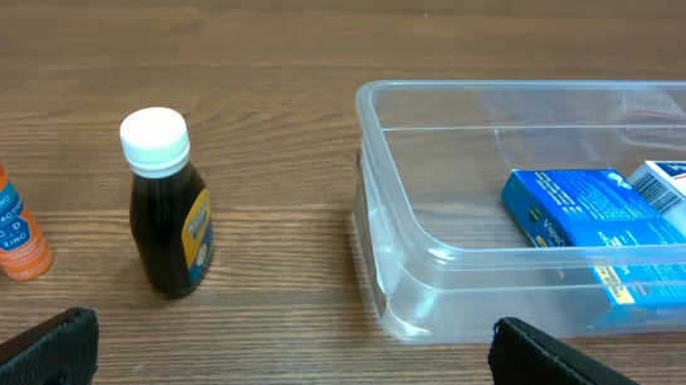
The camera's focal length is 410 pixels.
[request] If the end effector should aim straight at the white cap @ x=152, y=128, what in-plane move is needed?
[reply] 0.062 meters to the left, then 0.015 meters up
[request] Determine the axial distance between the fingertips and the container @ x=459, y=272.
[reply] 0.073 meters
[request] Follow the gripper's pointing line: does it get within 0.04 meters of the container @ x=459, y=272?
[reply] No
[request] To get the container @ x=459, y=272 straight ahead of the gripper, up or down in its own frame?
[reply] Down
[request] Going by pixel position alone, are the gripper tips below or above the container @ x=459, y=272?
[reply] Below
